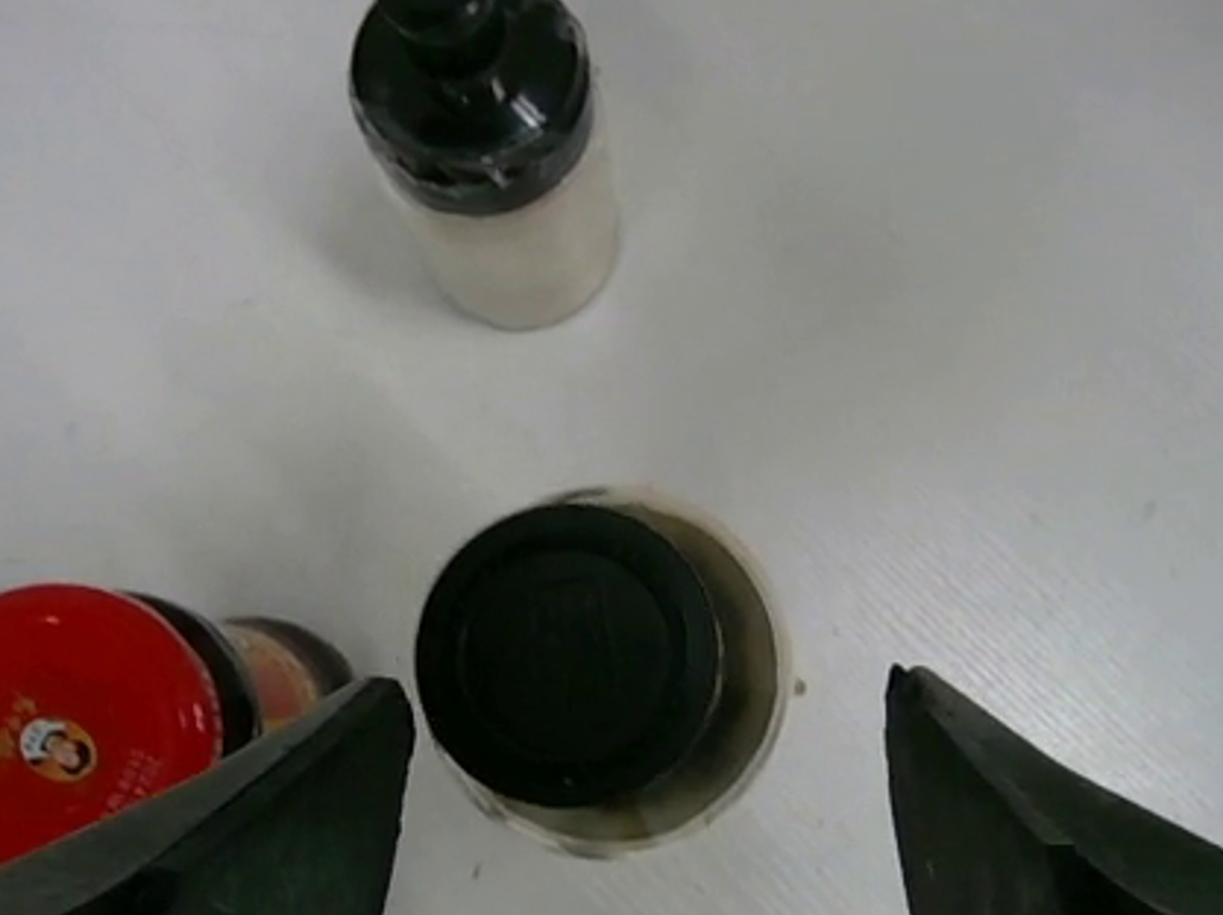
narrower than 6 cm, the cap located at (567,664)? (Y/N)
Y
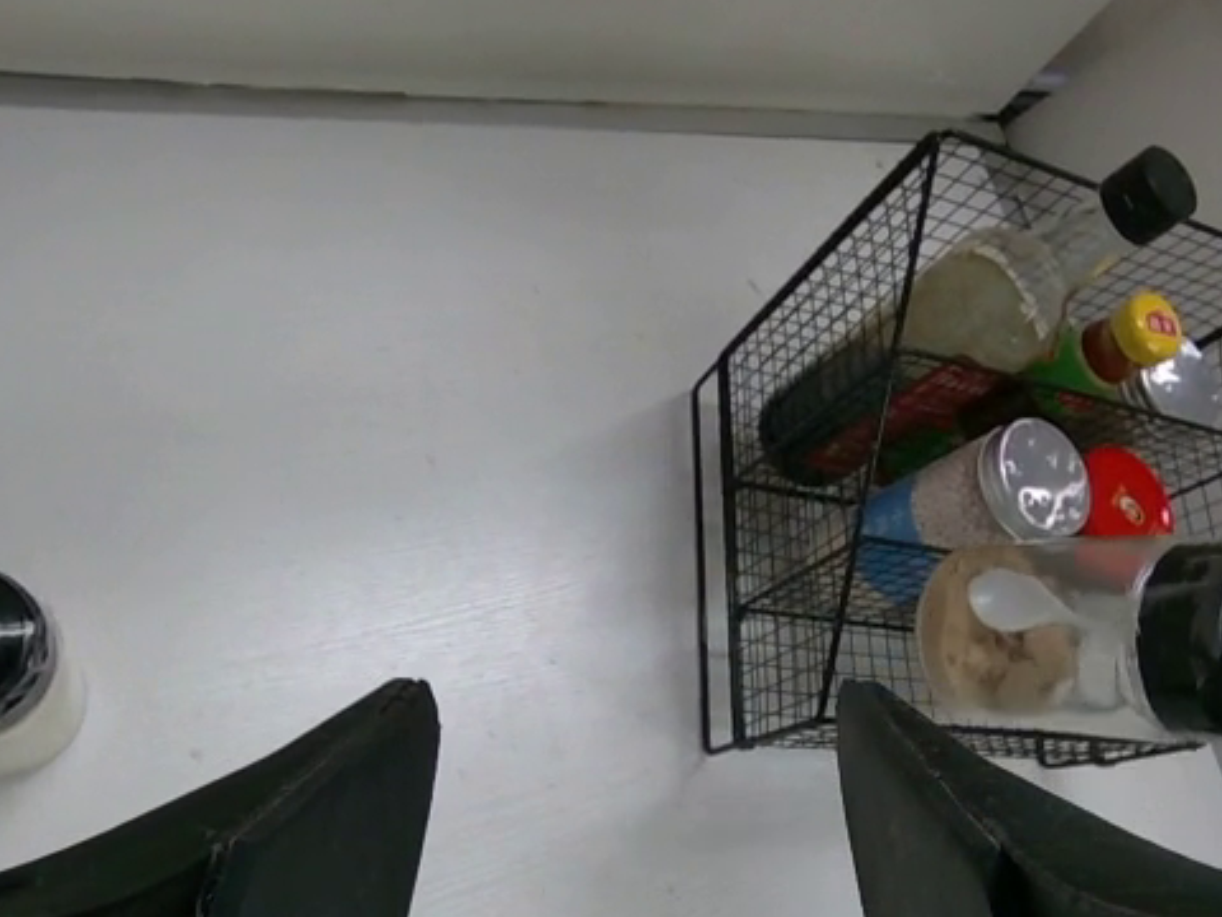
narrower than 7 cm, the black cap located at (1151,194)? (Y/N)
Y
